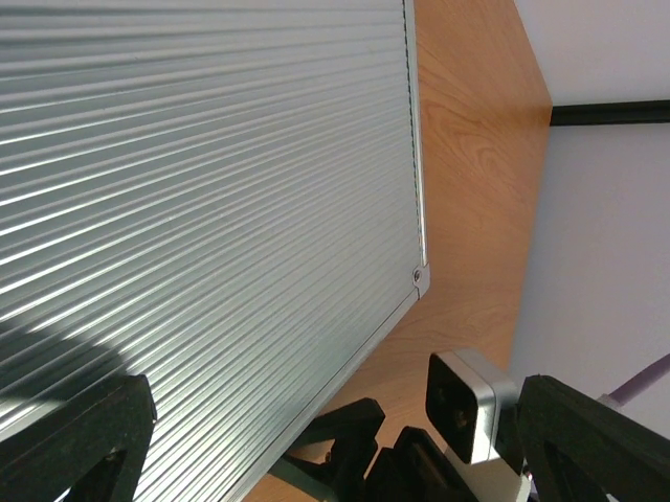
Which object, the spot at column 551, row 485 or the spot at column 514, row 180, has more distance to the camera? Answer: spot at column 514, row 180
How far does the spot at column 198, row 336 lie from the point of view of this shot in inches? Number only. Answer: 4.2
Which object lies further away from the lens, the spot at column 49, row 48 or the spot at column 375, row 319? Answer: spot at column 375, row 319
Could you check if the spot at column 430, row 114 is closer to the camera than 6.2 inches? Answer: no
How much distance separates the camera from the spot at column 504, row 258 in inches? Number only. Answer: 23.5
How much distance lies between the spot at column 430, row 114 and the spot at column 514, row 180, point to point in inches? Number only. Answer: 12.1
